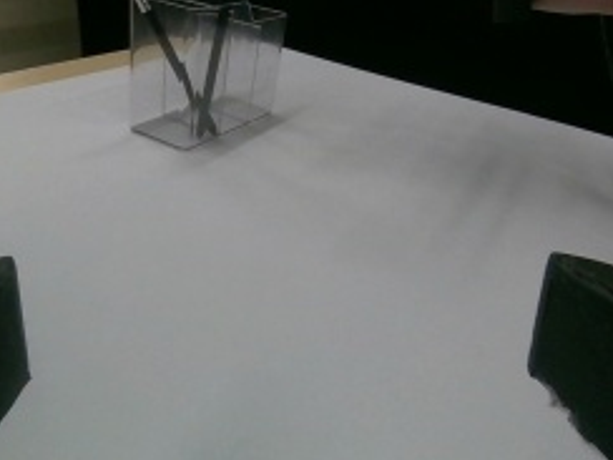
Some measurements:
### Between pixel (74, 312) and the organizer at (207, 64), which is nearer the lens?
Pixel (74, 312).

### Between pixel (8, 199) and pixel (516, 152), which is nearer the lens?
Pixel (8, 199).

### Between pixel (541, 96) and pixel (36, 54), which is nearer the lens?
Pixel (541, 96).

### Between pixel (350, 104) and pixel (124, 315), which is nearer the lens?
Pixel (124, 315).

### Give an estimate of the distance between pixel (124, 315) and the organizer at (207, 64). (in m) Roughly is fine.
0.20 m.

